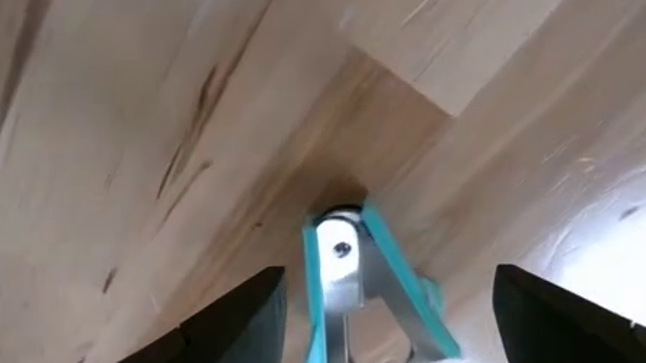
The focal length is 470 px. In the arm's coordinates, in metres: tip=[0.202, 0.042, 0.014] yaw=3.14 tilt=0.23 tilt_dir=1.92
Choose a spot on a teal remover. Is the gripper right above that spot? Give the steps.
Teal remover: pixel (359, 290)
Going straight down, the gripper lands at: (389, 249)
Gap right in the picture ≈ -0.008 m
Gap up in the picture ≈ -0.012 m
Picture right, in the arm's axes = (cos(yaw), sin(yaw)) = (cos(3.14), sin(3.14)) = (-1.000, 0.002)
Picture up, in the arm's axes = (-sin(yaw), cos(yaw)) = (-0.002, -1.000)
Move = gap right · picture right + gap up · picture up = -0.008 · (-1.000, 0.002) + (-0.012) · (-0.002, -1.000) = (0.008, 0.012) m
Goal = tip + move = (0.202, 0.042) + (0.008, 0.012) = (0.210, 0.054) m
Distance to move = √(0.008² + 0.012²) = 0.014 m
Lined up (within 0.02 m)? 0.014 < 0.02, so yes
